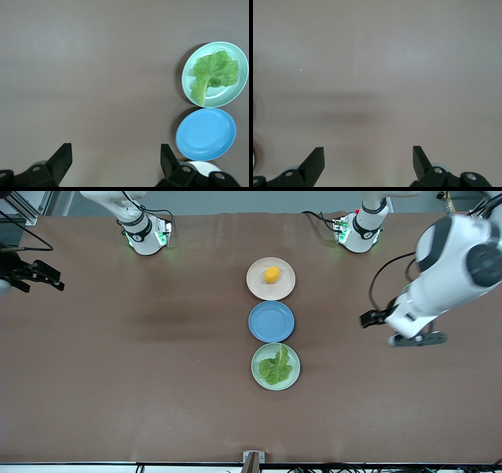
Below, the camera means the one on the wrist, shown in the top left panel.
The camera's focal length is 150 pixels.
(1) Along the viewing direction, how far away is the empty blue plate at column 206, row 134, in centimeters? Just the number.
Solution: 51.9
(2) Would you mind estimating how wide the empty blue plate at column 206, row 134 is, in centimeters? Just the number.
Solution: 20.1
